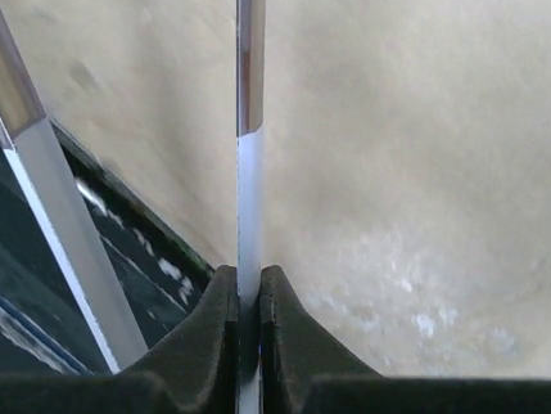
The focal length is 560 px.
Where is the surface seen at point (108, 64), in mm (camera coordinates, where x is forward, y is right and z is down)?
(164, -50, -42)

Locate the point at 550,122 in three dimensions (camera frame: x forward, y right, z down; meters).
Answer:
(0.150, 0.073, -0.022)

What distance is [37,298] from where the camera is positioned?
0.20 m

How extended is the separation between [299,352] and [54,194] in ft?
0.22

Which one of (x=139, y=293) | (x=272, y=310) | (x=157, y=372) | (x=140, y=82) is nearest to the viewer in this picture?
(x=157, y=372)

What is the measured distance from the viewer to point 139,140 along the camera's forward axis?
17.2cm

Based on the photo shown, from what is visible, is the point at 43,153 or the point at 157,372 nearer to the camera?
the point at 157,372

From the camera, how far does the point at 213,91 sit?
0.533ft

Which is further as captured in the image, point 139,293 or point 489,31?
point 139,293

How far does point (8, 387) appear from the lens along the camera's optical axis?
0.03 m

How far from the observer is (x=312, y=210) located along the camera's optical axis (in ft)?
0.56

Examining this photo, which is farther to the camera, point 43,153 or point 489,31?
point 489,31

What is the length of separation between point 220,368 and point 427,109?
0.332ft

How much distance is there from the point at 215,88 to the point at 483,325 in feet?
0.36

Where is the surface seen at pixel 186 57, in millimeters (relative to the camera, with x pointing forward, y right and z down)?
(160, -26, -43)

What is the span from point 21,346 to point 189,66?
12.4 cm

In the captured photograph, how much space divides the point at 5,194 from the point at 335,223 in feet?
0.36

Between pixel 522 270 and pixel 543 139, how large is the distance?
40mm

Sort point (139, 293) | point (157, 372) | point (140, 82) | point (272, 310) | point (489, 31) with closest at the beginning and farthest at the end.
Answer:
point (157, 372) < point (272, 310) < point (489, 31) < point (140, 82) < point (139, 293)

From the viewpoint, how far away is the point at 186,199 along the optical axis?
0.581 ft

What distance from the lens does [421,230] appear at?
0.17m

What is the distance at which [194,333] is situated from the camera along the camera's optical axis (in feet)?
0.31

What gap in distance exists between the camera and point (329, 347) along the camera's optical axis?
90mm
